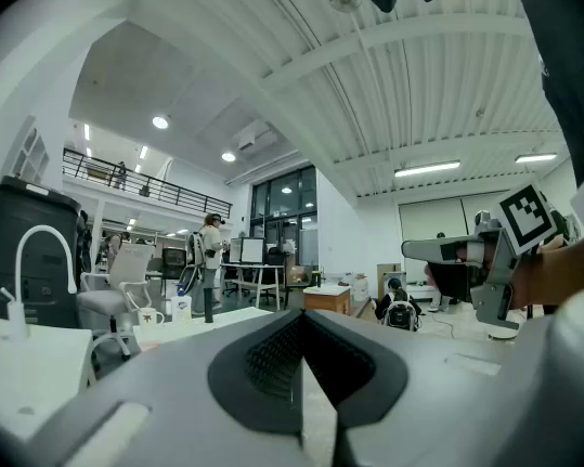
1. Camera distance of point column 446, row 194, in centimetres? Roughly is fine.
312 cm
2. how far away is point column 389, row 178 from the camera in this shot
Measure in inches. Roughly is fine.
126 in
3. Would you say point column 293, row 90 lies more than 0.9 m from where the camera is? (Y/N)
Y
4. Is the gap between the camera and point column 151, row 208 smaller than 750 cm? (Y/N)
Y
